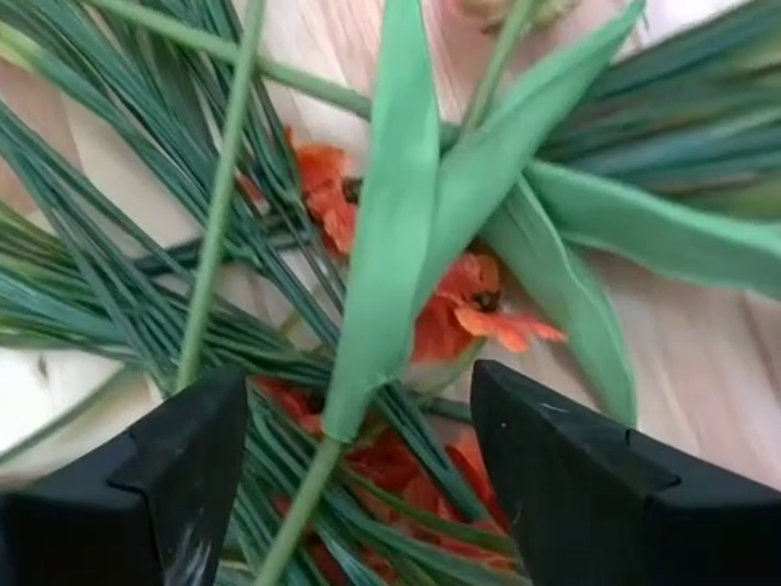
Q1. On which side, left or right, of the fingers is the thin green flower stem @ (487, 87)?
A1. right

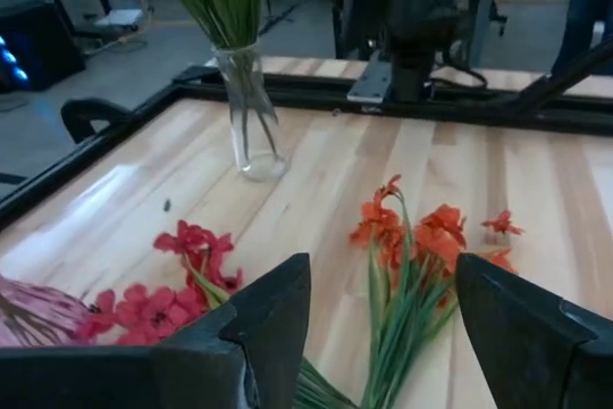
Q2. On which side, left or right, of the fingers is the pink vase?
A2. left

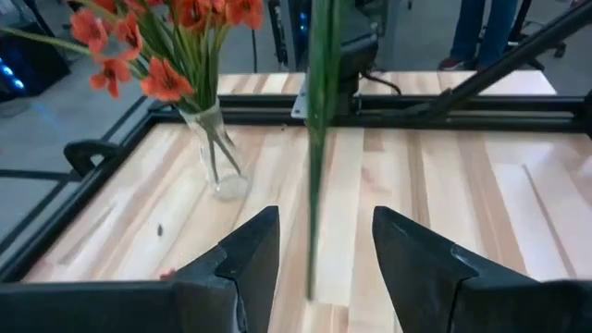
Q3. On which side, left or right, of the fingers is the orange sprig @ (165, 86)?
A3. left

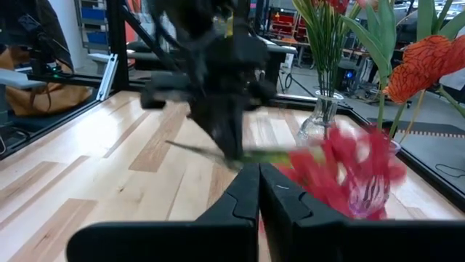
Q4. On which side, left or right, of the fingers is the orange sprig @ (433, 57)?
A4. right

